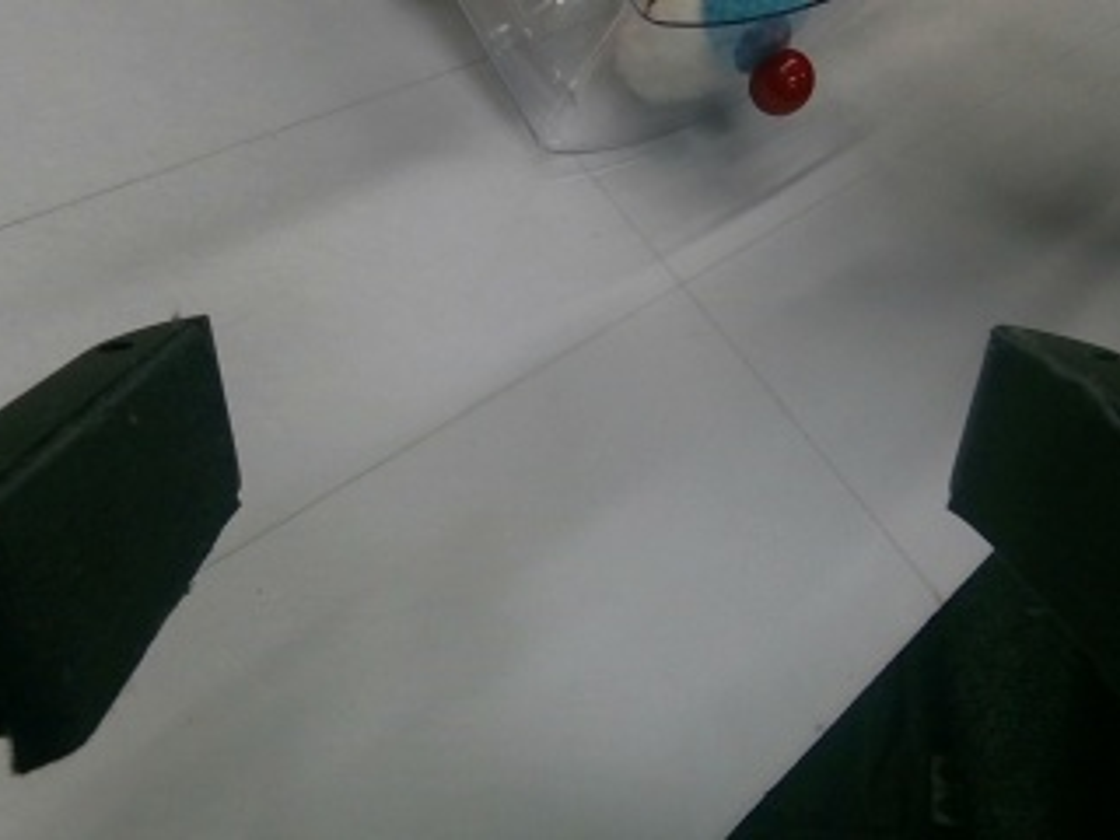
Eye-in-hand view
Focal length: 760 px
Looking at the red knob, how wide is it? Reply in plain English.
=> I'd say 0.017 metres.
